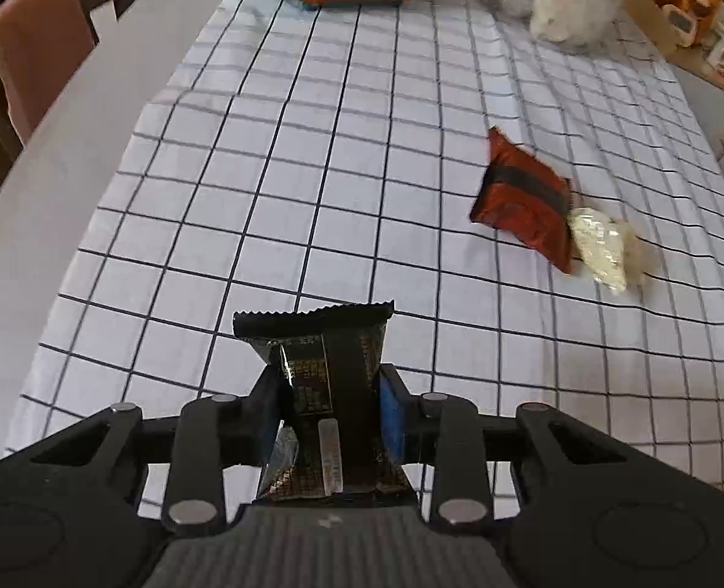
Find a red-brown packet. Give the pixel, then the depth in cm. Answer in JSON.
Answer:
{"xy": [521, 203], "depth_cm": 31.0}

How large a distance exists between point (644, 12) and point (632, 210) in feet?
1.701

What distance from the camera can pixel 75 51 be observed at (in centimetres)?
48.2

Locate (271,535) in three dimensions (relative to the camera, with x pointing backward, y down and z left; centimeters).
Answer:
(-5.8, 3.5, 1.2)

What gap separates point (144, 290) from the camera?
28.6 centimetres

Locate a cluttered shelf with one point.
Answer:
(721, 17)

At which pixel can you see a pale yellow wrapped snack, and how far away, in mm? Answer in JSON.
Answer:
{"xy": [604, 250], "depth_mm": 308}

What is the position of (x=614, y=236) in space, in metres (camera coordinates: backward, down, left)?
(-0.304, -0.040, -0.188)

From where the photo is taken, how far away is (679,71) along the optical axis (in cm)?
58.0

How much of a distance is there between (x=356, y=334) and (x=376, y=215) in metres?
0.221

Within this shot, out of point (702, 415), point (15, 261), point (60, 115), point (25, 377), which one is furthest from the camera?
point (60, 115)

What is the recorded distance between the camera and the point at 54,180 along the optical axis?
1.028ft

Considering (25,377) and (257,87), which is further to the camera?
(257,87)

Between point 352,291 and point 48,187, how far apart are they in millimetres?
264

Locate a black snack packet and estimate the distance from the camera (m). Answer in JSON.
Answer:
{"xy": [325, 385], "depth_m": 0.130}

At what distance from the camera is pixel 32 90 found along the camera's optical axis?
1.476ft

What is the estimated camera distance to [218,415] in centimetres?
9.3

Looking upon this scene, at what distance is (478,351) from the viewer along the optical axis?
30.6 centimetres

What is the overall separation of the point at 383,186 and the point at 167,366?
0.689ft

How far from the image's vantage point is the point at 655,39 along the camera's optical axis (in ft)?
1.910

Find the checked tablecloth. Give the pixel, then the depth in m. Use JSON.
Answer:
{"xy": [333, 152], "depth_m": 0.365}

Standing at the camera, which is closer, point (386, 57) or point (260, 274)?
point (260, 274)
